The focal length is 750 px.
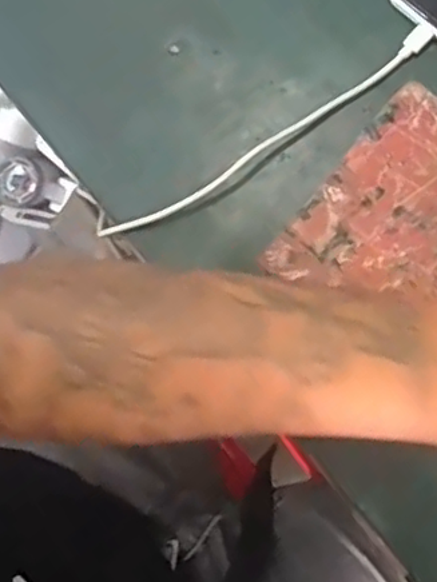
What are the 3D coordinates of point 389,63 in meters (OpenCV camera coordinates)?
(0.100, -0.135, 0.423)

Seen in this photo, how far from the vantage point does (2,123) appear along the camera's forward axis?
0.888 meters

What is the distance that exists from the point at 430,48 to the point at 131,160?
0.189 meters

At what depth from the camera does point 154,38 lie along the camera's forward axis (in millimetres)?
447

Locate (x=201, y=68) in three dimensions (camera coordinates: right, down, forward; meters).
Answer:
(-0.011, -0.134, 0.444)

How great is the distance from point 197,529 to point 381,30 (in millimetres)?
364

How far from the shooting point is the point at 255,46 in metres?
0.439

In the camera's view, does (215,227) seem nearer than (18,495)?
Yes

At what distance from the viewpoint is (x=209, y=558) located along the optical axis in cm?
55.9

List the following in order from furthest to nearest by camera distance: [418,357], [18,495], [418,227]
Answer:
[18,495] > [418,227] > [418,357]

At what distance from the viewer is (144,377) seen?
313 millimetres

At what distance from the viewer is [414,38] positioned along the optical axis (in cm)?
42.0

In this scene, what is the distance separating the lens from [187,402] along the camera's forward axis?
12.38 inches

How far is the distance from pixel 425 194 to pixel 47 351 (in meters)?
0.198

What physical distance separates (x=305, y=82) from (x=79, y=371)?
0.715 ft

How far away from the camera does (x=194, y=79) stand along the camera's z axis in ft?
1.456

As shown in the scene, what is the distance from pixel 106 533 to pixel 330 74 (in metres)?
0.327

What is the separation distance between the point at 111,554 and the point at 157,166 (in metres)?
0.255

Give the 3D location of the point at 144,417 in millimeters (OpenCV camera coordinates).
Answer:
(-28, 49, 319)

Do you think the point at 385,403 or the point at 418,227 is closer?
the point at 385,403

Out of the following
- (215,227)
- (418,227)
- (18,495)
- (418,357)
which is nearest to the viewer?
(418,357)

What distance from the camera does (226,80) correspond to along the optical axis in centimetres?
44.0

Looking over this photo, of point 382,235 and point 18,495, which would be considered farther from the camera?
point 18,495
